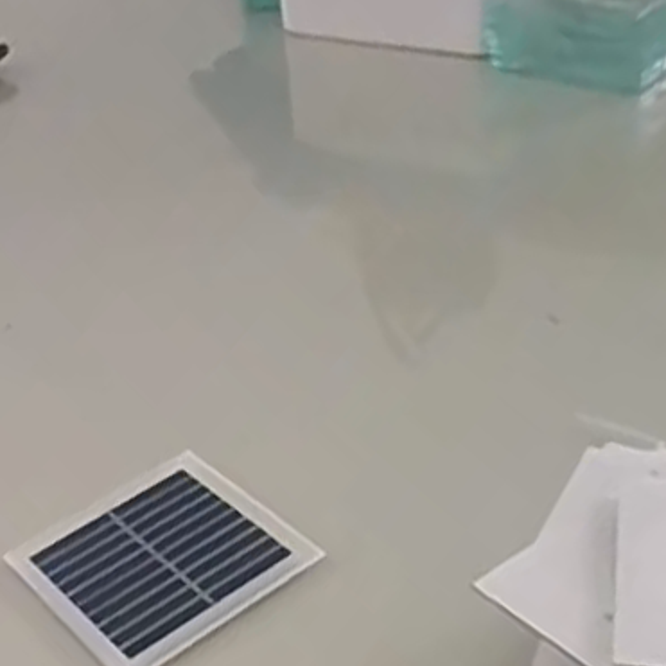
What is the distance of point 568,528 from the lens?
0.394m

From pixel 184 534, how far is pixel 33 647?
0.256ft

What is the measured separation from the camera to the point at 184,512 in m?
0.483

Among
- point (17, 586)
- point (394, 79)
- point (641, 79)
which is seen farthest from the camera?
point (394, 79)

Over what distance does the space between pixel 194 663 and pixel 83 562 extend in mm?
75

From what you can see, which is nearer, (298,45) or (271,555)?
(271,555)

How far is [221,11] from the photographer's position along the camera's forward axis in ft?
3.886

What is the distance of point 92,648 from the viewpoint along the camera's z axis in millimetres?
422

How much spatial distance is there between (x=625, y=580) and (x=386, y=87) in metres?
0.652

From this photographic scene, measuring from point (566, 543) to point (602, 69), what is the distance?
1.755 ft

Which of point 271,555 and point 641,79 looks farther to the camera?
point 641,79

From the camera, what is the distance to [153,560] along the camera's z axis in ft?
1.516

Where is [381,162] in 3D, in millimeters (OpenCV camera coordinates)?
(39, -140, 966)

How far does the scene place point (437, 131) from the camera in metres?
0.937

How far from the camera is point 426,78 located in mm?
933

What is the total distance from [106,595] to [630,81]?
547 millimetres

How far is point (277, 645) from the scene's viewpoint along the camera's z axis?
0.418 metres

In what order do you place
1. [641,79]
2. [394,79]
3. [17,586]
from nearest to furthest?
[17,586] → [641,79] → [394,79]

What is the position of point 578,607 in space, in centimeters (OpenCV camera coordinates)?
(7.6, 8.5, 35.8)

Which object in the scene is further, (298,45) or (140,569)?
(298,45)

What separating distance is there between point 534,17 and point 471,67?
67 mm

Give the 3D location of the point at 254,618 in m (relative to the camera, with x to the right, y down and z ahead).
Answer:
(-0.030, 0.107, 0.431)

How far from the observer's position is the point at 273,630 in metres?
0.424
